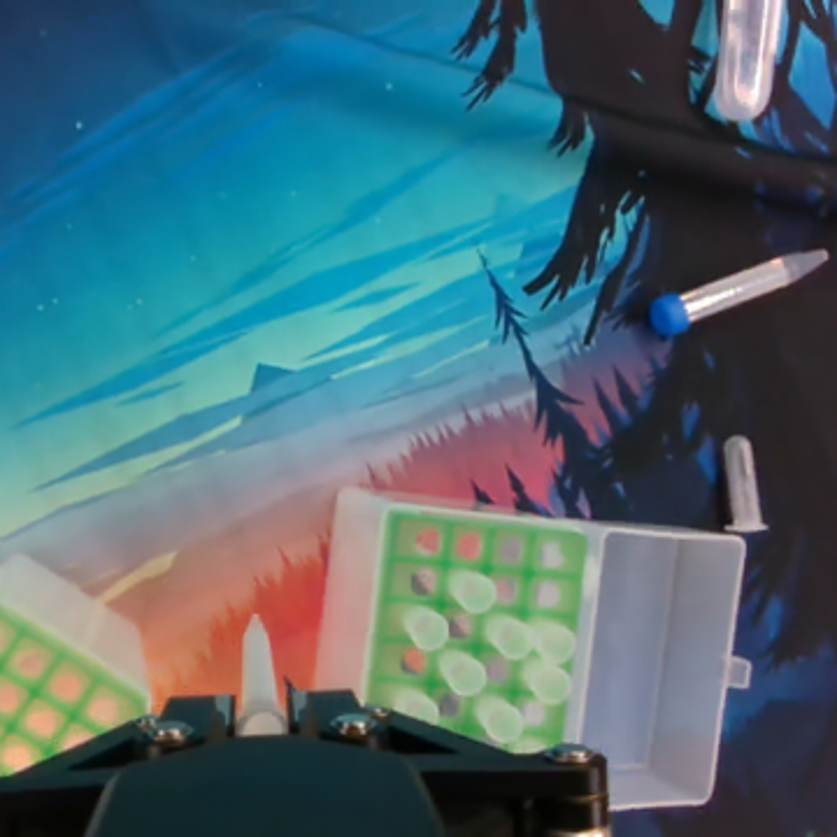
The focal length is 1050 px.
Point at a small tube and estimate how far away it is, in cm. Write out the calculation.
Pixel: (745, 514)
Edge pixels: (731, 437), (748, 533)
Size in the image = sqrt((748 - 731)**2 + (533 - 437)**2) = 97 px
Physical size ~ 5.4 cm
Depth = focal length * physical size / size in the image = 1050 * 5.4 / 97 = 58.5 cm
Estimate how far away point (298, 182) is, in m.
0.556
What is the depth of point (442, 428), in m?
0.572
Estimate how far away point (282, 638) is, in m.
0.567
